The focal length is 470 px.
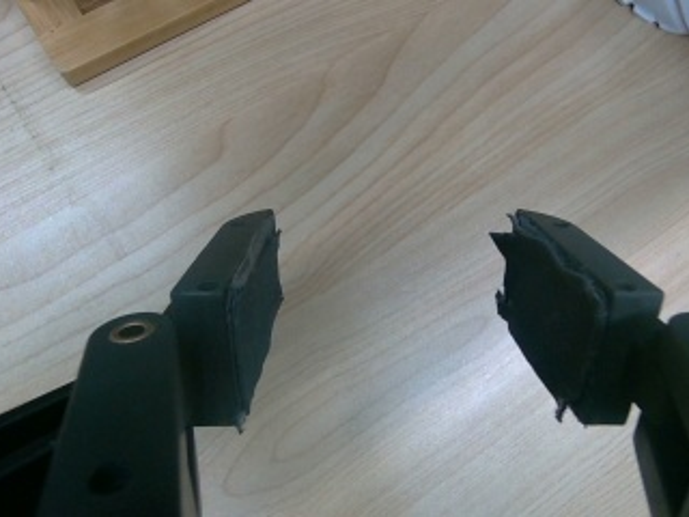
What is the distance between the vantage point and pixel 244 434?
0.183m

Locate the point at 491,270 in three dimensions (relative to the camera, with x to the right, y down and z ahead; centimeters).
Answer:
(6.4, 0.5, 20.2)

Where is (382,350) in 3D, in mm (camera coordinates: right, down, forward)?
(16, 38, 192)

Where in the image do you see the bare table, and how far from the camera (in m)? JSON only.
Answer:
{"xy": [358, 138], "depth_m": 0.207}

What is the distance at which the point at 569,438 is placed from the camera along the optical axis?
0.191 metres

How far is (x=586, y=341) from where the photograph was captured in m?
0.080

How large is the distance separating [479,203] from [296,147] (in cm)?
8.4

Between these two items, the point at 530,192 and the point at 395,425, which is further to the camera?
the point at 530,192

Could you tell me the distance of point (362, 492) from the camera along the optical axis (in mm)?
182

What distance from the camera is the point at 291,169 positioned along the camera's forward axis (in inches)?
7.97

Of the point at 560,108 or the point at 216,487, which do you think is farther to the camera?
the point at 560,108

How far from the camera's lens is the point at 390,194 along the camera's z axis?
0.204 m

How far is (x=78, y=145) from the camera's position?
0.197 m

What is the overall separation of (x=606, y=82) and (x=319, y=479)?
224 mm

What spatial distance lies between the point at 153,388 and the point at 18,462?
0.075 ft

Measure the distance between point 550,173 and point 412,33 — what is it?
0.092 metres

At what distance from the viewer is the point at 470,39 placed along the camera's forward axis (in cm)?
22.1

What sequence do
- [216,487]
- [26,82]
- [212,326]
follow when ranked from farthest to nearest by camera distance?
[26,82]
[216,487]
[212,326]
